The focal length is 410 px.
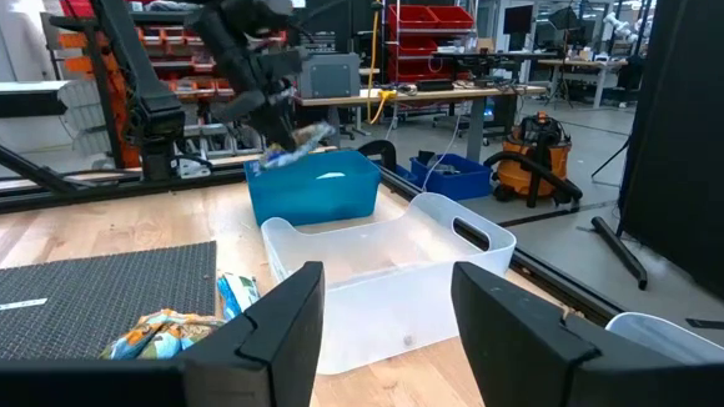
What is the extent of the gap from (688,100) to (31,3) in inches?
208.31

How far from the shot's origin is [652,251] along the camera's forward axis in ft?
7.229

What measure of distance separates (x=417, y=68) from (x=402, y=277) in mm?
3509

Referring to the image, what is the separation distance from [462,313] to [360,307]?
0.619 feet

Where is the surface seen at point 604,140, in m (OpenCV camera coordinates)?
(2.366, -0.615, 4.005)

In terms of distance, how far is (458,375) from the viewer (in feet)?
0.989

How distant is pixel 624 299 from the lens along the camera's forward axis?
6.020ft

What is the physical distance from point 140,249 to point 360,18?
3.579 metres

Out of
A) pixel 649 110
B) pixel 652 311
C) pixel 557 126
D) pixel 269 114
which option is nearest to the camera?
pixel 269 114

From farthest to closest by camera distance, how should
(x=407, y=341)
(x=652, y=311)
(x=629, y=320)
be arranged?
(x=652, y=311)
(x=407, y=341)
(x=629, y=320)

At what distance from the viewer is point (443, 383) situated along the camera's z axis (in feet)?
0.964

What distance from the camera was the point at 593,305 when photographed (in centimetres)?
36.1

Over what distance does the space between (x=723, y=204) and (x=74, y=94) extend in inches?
137.50

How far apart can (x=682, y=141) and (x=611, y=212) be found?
821mm

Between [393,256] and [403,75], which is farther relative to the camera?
[403,75]

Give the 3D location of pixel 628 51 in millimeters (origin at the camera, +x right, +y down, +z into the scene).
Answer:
(2896, -1651, 4474)

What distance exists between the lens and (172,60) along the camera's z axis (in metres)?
2.166

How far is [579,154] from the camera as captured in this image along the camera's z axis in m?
3.690

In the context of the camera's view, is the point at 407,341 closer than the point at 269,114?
Yes

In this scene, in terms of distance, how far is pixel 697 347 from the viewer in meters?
0.225

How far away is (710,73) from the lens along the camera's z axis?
5.945 ft

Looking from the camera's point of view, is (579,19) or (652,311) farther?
(579,19)

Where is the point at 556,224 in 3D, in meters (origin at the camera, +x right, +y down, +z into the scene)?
(1.212, 0.130, 2.560)
